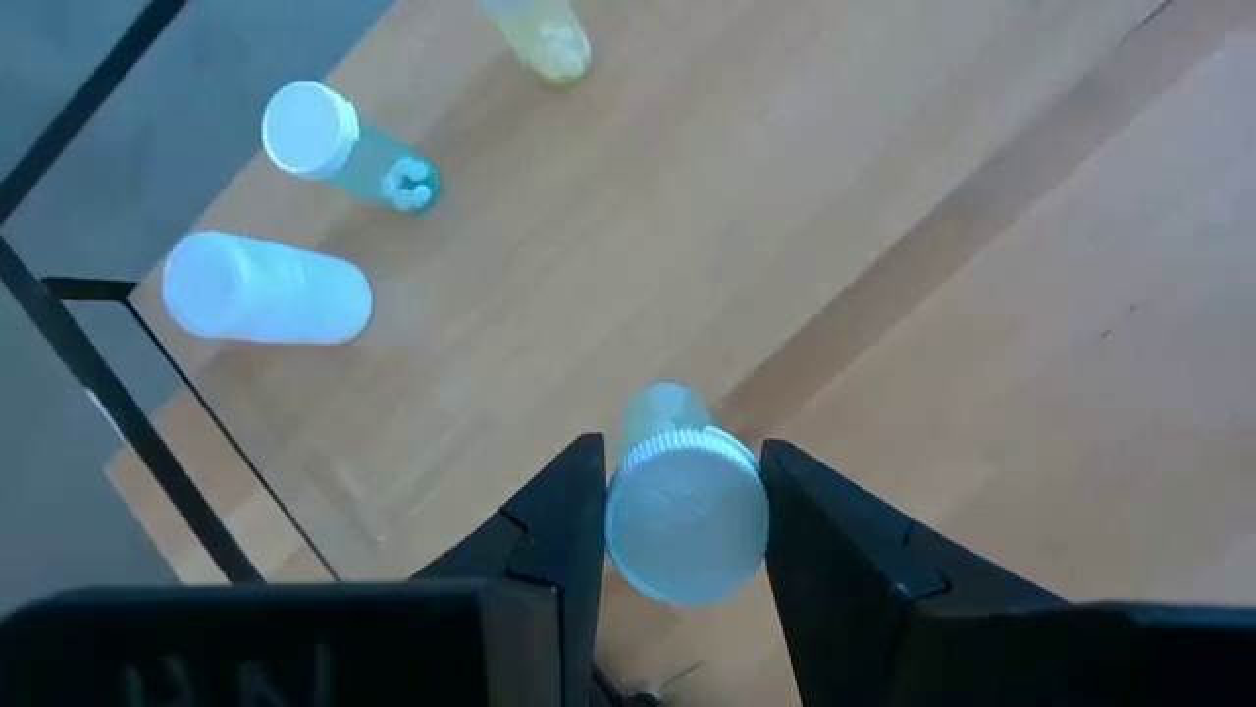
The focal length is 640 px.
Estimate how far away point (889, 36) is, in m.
0.209
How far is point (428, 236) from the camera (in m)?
0.239
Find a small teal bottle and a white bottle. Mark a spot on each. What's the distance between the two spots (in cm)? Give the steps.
Small teal bottle: pixel (328, 148), depth ≈ 17.8 cm
White bottle: pixel (260, 291), depth ≈ 19.0 cm
Gap across the image ≈ 4.7 cm
Depth gap = 19.0 - 17.8 = 1.2 cm
Total distance = √(gap across the image² + depth gap²) = √(4.7² + 1.2²) = 4.9 cm
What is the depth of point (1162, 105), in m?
0.323
